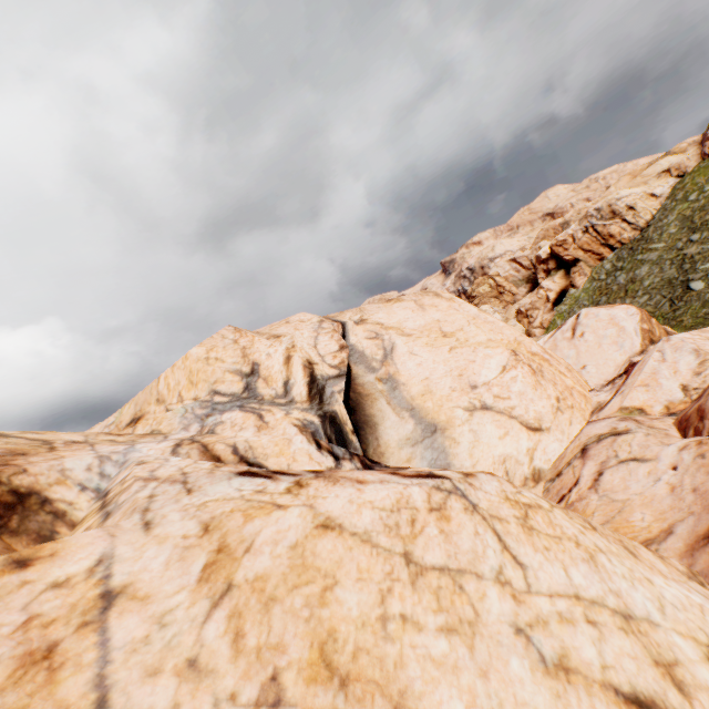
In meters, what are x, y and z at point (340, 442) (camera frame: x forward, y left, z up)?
(8.47, 0.33, -2.10)

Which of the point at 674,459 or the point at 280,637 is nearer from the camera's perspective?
the point at 280,637

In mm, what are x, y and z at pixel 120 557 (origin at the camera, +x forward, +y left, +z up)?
(3432, 2268, -1968)

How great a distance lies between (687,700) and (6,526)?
7.48m

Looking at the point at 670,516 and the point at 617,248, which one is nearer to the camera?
the point at 670,516

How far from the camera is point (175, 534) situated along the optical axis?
377cm

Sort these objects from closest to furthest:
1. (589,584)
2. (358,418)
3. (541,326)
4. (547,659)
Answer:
(547,659), (589,584), (358,418), (541,326)

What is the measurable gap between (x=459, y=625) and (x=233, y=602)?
2224 mm

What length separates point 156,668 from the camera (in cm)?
262

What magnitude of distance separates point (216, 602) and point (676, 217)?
1957 inches

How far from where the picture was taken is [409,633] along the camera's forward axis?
3377mm

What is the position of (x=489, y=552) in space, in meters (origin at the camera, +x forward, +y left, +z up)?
(4.40, -1.67, -2.45)

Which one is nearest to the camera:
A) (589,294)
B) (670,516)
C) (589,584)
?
(589,584)

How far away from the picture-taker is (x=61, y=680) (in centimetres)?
244

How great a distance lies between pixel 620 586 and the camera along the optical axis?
14.6ft

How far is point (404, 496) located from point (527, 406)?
25.2 feet

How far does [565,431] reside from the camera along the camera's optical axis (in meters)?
10.9

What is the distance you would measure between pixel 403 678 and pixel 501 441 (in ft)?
26.4

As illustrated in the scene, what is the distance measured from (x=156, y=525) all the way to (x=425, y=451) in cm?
737

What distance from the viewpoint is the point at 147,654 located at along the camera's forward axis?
2701mm

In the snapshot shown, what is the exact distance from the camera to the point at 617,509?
7.15 meters

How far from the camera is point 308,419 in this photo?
26.9ft

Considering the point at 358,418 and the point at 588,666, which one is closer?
the point at 588,666
